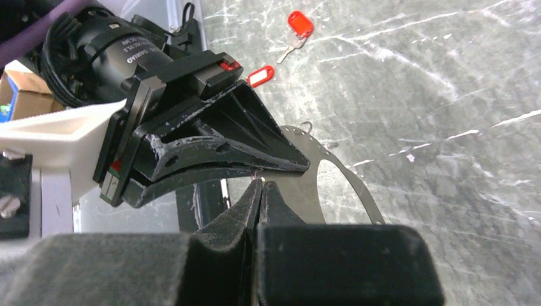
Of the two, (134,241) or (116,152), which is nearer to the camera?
(134,241)

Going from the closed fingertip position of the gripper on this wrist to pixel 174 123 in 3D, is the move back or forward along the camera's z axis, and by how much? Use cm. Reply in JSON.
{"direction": "back", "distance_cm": 1.9}

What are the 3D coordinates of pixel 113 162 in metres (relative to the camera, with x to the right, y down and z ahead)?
(-0.078, 0.005, 0.133)

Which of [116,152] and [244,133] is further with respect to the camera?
[244,133]

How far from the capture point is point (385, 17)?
316mm

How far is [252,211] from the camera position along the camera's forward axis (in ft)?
0.32

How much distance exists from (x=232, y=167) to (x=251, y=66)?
0.29m

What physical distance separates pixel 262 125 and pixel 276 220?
12.3cm

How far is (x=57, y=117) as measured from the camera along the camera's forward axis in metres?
0.10

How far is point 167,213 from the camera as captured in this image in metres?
0.49

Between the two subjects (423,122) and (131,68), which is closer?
(131,68)

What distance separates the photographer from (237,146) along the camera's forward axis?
0.523ft

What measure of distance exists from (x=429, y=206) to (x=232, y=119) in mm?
215

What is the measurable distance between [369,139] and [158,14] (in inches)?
20.42

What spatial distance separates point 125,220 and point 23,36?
0.52m

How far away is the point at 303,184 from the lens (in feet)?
0.70

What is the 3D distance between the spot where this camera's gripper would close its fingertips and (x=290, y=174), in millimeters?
56

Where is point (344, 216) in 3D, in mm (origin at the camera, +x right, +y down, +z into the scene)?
(79, 75, 319)

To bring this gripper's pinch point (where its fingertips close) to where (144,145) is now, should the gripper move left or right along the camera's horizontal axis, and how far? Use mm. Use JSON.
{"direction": "left", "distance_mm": 51}

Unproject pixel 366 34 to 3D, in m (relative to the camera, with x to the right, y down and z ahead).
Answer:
(0.108, -0.140, 0.326)

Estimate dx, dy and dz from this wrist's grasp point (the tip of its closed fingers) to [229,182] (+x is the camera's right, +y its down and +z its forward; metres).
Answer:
(-0.064, 0.027, 0.273)

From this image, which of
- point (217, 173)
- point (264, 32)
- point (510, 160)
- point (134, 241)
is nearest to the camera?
point (134, 241)

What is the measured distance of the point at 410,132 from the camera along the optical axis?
28.9 centimetres

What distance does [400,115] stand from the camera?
0.30 metres

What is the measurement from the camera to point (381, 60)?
0.31 m

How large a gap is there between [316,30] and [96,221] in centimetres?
63.3

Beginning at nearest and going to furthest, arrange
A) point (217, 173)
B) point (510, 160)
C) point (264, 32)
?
point (217, 173) < point (510, 160) < point (264, 32)
